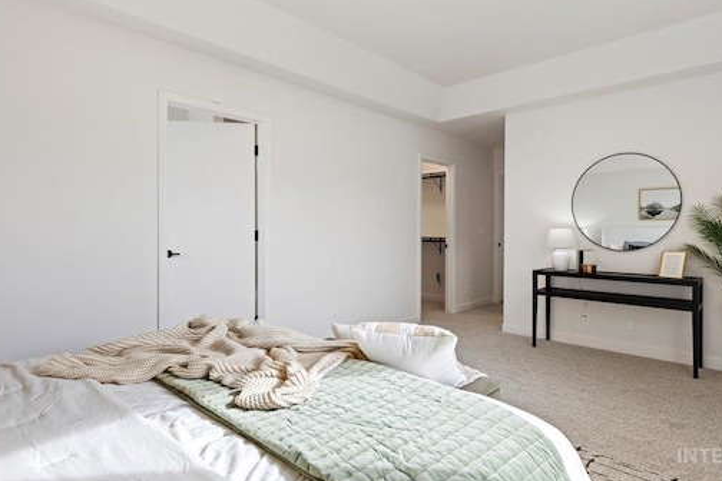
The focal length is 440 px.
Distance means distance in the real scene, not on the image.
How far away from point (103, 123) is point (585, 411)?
3532 mm

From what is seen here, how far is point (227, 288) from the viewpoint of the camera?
3.69m

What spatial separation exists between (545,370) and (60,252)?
137 inches

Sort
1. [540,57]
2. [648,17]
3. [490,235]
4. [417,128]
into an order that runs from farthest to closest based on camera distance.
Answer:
[490,235], [417,128], [540,57], [648,17]

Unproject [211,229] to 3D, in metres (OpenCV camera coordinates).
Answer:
(-1.18, -0.09, 3.60)

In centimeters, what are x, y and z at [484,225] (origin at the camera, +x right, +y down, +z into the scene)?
(184, -23, 630)

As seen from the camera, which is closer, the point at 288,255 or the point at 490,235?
the point at 288,255

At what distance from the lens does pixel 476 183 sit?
6.11 m

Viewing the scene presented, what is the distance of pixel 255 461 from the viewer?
1.06 metres

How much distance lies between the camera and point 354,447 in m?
1.05

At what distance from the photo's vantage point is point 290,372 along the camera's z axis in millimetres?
1483

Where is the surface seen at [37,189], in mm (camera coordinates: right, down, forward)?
(-1872, -301, 2702)

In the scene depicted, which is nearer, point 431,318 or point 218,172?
point 218,172

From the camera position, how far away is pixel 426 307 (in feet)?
20.3

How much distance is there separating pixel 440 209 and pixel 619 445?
17.1 feet

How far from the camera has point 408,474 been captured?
3.13 feet

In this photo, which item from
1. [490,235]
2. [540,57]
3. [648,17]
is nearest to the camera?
[648,17]

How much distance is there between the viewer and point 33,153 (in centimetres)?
268

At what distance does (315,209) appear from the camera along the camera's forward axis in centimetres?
416

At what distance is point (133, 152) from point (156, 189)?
0.93ft

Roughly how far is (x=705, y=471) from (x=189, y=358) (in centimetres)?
233

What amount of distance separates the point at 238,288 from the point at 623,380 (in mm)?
3108

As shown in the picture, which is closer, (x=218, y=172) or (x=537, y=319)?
(x=218, y=172)
